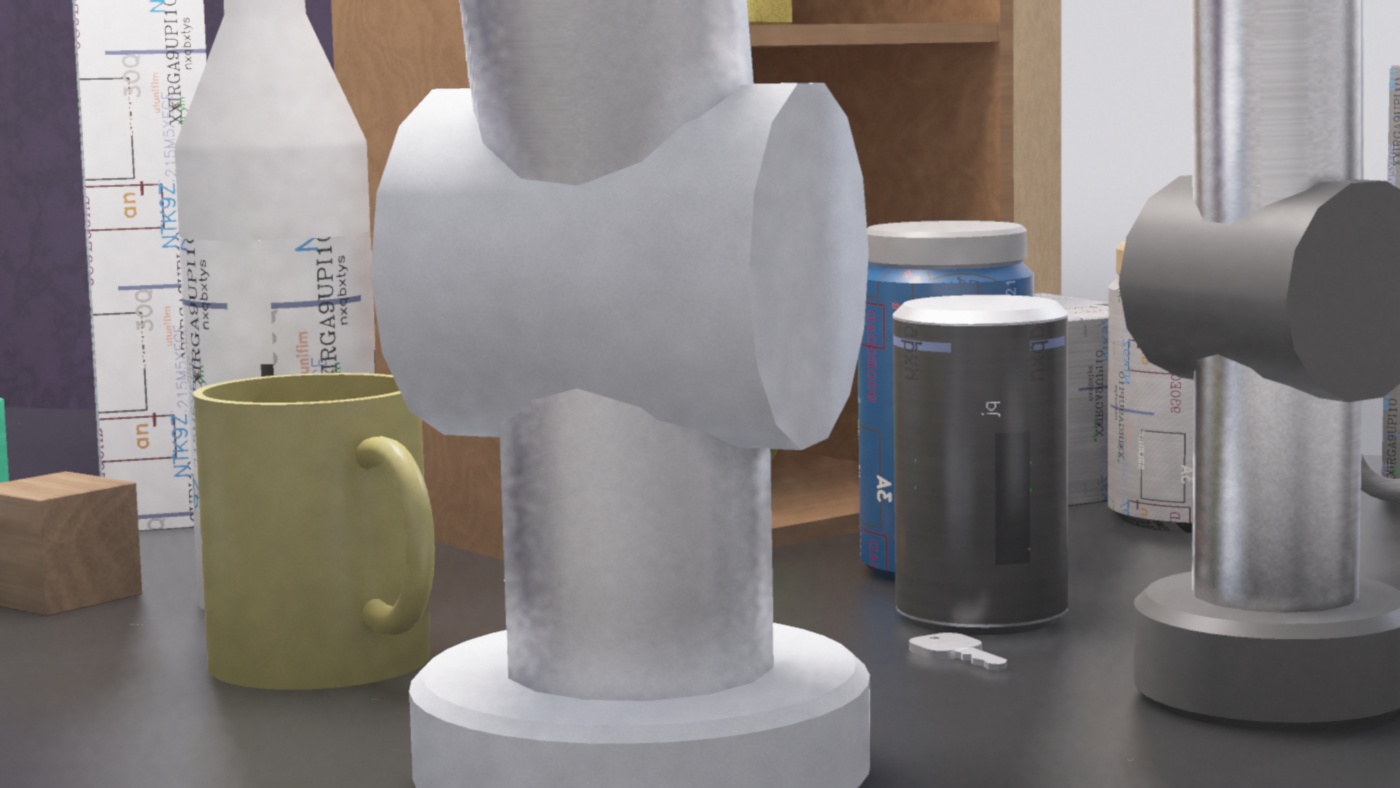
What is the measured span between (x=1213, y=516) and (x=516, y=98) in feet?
0.913

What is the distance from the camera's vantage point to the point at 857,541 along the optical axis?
3.490 ft

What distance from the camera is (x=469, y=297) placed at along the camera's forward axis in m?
0.662

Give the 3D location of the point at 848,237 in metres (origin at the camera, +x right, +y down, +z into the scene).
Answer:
(0.044, -0.047, 0.708)

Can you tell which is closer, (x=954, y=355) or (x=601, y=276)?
(x=601, y=276)

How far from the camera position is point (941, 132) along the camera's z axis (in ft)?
3.763

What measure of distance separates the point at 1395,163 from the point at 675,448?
58.3 cm

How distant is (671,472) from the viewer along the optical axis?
0.669 m

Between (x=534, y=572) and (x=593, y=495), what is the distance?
0.104ft

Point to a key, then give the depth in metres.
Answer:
[955,649], 0.853 metres

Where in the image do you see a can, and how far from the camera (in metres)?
[981, 463], 0.874 metres

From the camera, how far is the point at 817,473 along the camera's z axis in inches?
46.79

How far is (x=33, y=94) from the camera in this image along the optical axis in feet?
15.102

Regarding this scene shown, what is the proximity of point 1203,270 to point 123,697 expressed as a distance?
39.6 cm

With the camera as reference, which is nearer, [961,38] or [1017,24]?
[961,38]

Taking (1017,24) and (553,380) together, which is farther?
(1017,24)

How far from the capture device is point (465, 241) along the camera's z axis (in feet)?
2.168

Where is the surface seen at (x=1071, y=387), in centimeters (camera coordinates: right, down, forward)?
(17.7, -0.3, 112.7)

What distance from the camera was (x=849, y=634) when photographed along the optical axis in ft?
2.930
